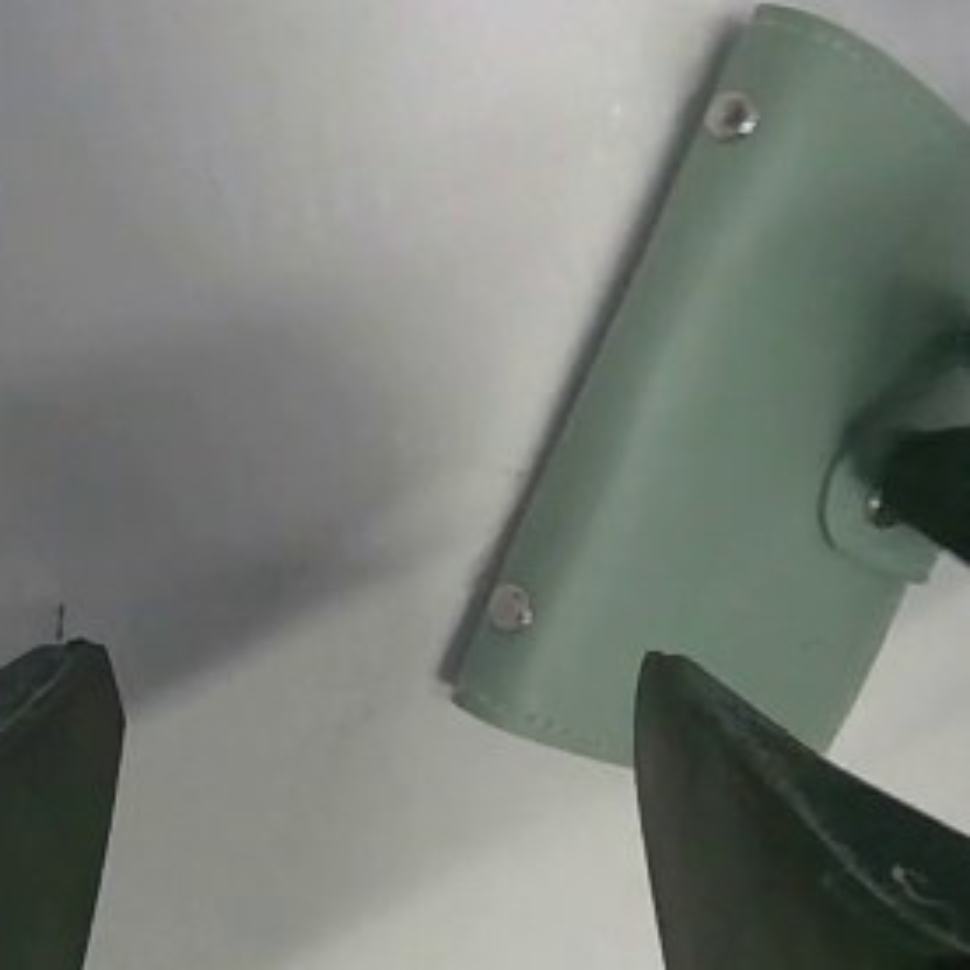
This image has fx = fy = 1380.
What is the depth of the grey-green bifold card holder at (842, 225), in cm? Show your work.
Actual span ≈ 10.4 cm
Opposite edges: (623, 763), (925, 89)
Apparent span = √((925 − 623)² + (763 − 89)²) = 739 px
Distance = focal length × actual span ÷ apparent span = 1380 × 10.4 ÷ 739 = 19.4 cm
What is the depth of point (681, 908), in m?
0.118
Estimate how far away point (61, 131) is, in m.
0.140
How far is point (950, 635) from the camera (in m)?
0.269
